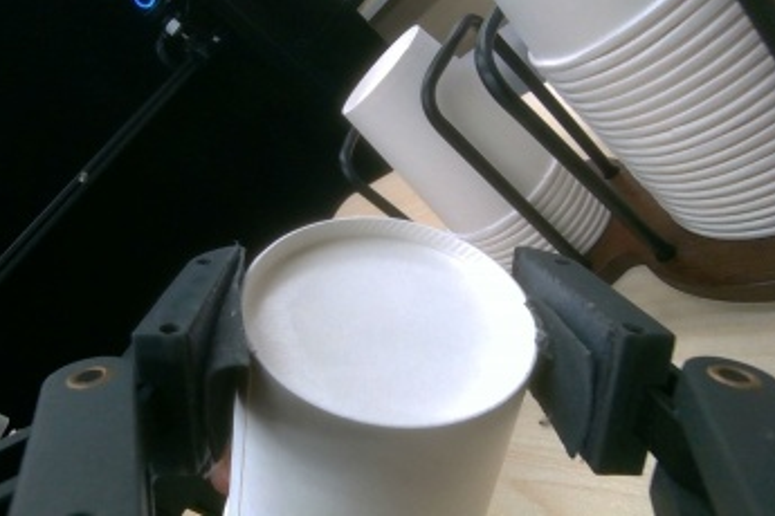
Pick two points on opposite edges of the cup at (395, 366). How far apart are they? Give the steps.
Actual size ≈ 4.6 cm
Edge pixels: (250, 366), (533, 366)
Apparent size = 533 − 250 = 283 px
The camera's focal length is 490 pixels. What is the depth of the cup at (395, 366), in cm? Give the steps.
Depth = focal length × actual size / apparent size = 490 × 4.6 / 283 = 8.0 cm
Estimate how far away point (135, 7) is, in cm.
117.8
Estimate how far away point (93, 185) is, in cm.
115.3
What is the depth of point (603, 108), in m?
0.165
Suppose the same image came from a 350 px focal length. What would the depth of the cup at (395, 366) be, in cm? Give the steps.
Depth = focal length × actual size / apparent size = 350 × 4.6 / 283 = 5.7 cm
